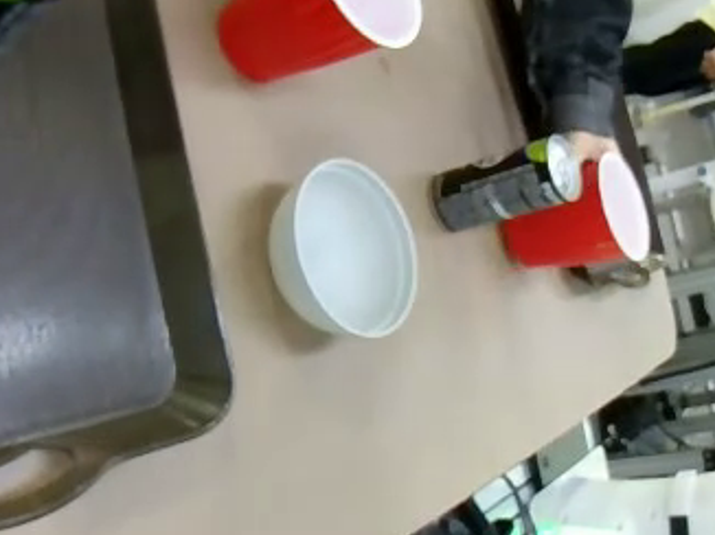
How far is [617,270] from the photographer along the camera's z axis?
0.912m

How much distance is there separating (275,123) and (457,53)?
0.969 ft

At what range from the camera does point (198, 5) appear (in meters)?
0.502

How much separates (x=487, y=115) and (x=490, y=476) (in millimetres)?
355

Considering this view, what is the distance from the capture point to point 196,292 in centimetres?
42.6

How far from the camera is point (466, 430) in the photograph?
63.5cm

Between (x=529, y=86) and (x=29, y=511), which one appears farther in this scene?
(x=529, y=86)

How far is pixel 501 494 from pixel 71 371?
0.644 meters

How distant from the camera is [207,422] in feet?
1.347

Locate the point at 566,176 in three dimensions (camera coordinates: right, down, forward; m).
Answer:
(0.151, -0.067, 0.559)

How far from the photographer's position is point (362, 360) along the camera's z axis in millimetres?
555

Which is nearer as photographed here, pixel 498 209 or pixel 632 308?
pixel 498 209

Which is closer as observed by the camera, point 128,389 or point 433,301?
point 128,389

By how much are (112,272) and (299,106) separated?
0.209 meters

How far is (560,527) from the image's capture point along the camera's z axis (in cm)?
99.3

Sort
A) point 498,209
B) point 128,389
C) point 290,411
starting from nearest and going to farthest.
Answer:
1. point 128,389
2. point 290,411
3. point 498,209

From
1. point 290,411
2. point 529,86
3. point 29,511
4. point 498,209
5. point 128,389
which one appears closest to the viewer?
point 29,511

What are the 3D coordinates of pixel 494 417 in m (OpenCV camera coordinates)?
(0.119, 0.128, 0.669)

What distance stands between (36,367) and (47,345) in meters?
0.013

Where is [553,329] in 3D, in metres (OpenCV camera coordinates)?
(0.200, 0.062, 0.793)

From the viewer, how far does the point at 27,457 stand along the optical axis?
0.344 m

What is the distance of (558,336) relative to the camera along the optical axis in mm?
795
